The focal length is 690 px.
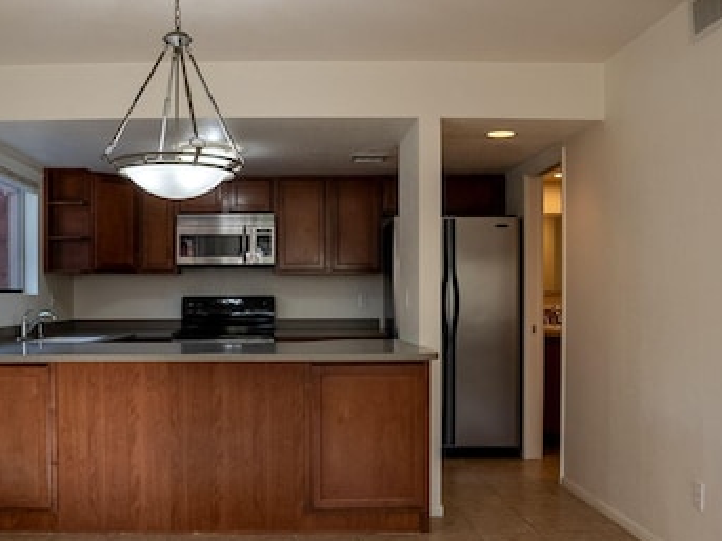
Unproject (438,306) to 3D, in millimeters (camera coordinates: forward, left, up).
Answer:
(3767, -400, -194)

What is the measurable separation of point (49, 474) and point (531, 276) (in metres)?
3.50

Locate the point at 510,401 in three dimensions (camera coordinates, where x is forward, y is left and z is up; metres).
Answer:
(5.13, -1.06, -0.95)

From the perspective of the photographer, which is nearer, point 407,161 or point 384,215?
point 407,161

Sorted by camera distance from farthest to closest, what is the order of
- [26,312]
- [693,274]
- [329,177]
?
1. [329,177]
2. [26,312]
3. [693,274]

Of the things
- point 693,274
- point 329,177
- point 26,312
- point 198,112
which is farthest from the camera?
point 329,177

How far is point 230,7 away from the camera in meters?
2.96

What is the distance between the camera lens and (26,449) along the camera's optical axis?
3.25m

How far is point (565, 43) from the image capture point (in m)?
3.57

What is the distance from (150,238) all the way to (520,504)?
10.9ft

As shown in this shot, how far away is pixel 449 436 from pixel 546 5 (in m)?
3.05

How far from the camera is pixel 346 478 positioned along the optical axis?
133 inches

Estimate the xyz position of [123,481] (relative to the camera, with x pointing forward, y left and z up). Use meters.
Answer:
(3.29, 1.18, -1.04)

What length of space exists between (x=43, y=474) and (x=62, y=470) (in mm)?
95

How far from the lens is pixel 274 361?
3.33 meters

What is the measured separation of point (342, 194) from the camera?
5604 mm

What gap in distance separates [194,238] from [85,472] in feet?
8.16

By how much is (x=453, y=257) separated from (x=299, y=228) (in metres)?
1.27

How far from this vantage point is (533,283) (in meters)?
5.21

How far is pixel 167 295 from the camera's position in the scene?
5772 mm

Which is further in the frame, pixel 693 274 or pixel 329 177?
pixel 329 177

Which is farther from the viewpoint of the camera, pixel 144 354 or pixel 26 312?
pixel 26 312

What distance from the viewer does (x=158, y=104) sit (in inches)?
143
